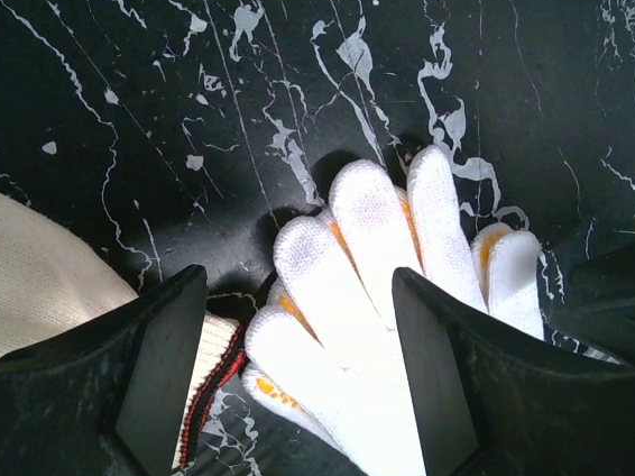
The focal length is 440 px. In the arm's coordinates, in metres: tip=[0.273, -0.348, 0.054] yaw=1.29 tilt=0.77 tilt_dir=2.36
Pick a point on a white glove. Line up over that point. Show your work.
White glove: pixel (323, 340)
Going straight down, the gripper lands at: (269, 254)
Offset right in the picture ≈ 0.023 m
Offset up in the picture ≈ -0.040 m
Picture right, in the arm's axes = (cos(yaw), sin(yaw)) = (cos(1.29), sin(1.29)) = (0.277, 0.961)
Picture up, in the arm's axes = (-sin(yaw), cos(yaw)) = (-0.961, 0.277)
Move = offset right × picture right + offset up × picture up = 0.023 × (0.277, 0.961) + (-0.040) × (-0.961, 0.277) = (0.045, 0.011) m
Goal = tip + move = (0.273, -0.348) + (0.045, 0.011) = (0.318, -0.337) m
Length of the move = √(0.045² + 0.011²) = 0.046 m
Lined up before moving (within 0.02 m)? 0.046 ≥ 0.02, so no
